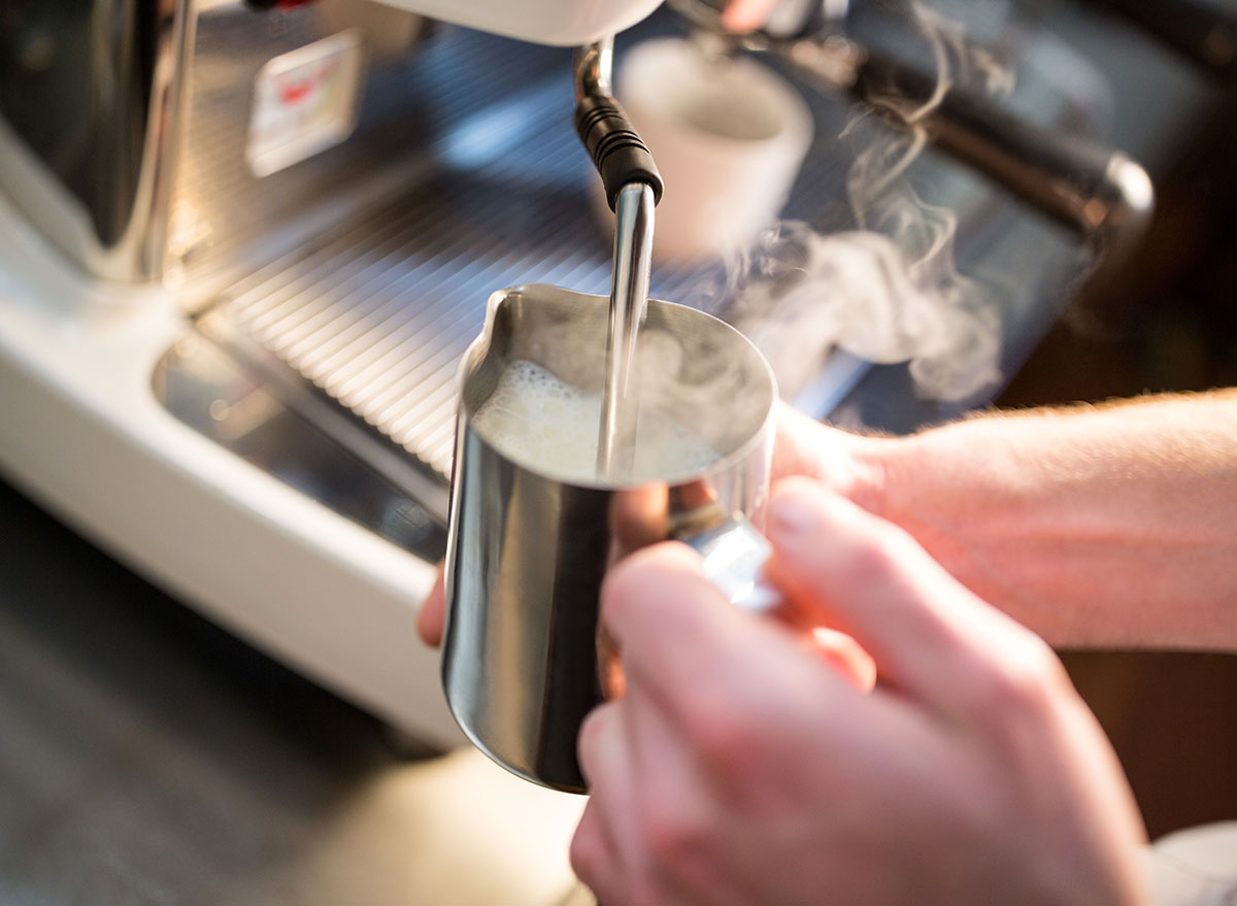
### Ignore everything else; how wide is the stainless steel pitcher at (576, 523)? Roughly is fine.
Approx. 8 cm.

### How big is the stainless steel pitcher at (576, 523) along its longest side? Roughly is fine.
Approx. 12 cm.

### the depth at the black rubber grip on steam wand at (614, 146)? Roughly is fine.
Approx. 43 cm.

### Quick one: depth of the steam wand at (630, 241)? Roughly is fine.
Approx. 41 cm.

